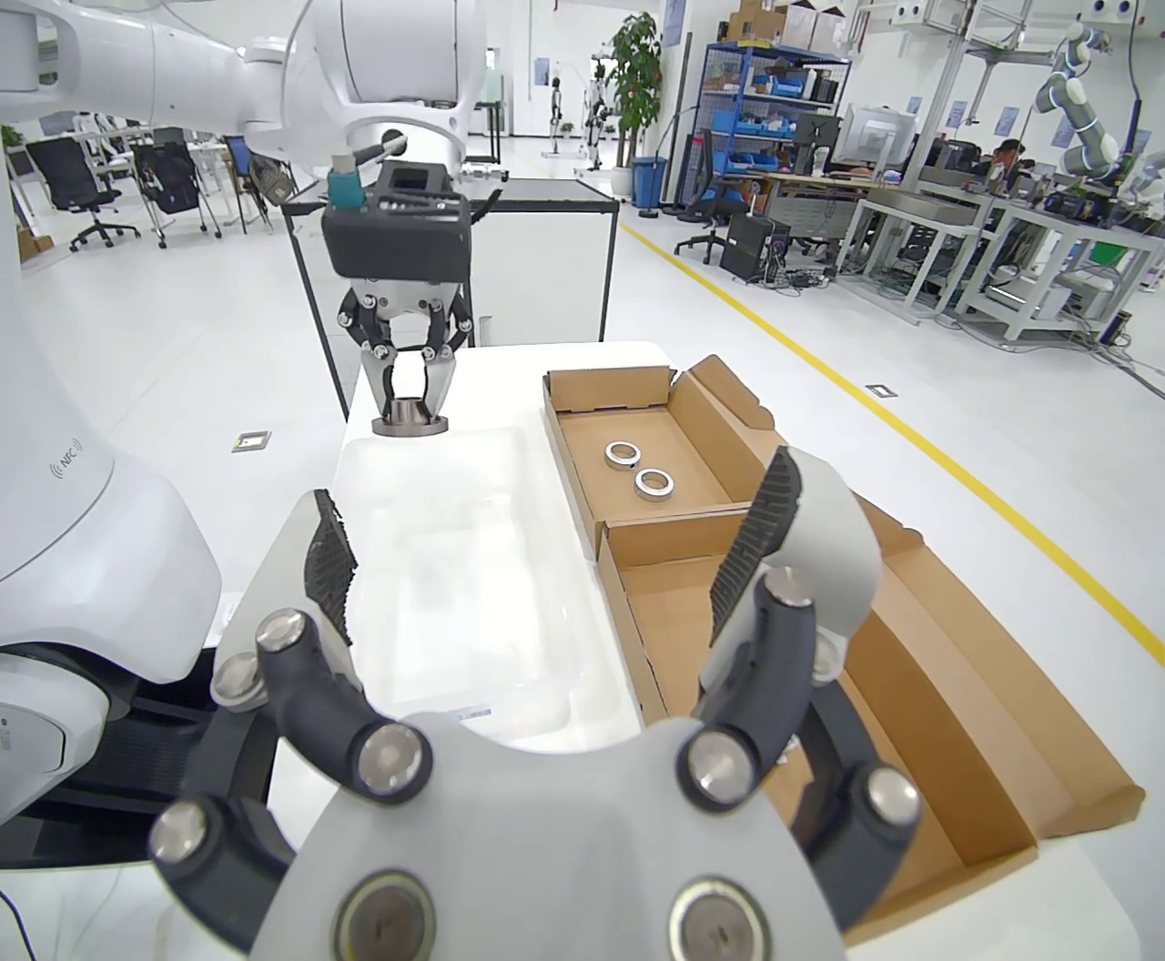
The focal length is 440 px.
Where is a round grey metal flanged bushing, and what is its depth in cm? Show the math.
Position in the image: (409, 425)
Edge pixels: (381, 417), (444, 417)
Span in the image = 444 - 381 = 63 px
Real span ≈ 4.4 cm
Depth = focal length * real span / span in the image = 440 * 4.4 / 63 = 30.7 cm
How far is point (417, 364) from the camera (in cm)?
80.3
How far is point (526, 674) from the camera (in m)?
0.39
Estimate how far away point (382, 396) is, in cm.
32.0
